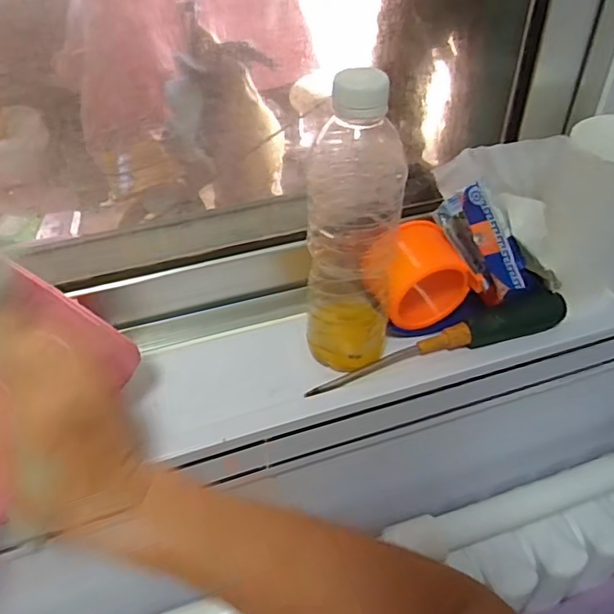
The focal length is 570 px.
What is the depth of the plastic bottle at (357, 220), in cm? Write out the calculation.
Edges: (357, 68), (357, 369)
Physical size parallel to the image plane: about 20.9 cm
Size in the image = 369 - 68 = 301 px
Depth = focal length * physical size / size in the image = 570 * 20.9 / 301 = 39.6 cm
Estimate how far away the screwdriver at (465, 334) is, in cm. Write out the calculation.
Edges: (305, 394), (566, 306)
Physical size parallel to the image plane: about 22.0 cm
Size in the image = sqrt((566 - 305)^2 + (394 - 306)^2) = 275 px
Depth = focal length * physical size / size in the image = 570 * 22.0 / 275 = 45.6 cm
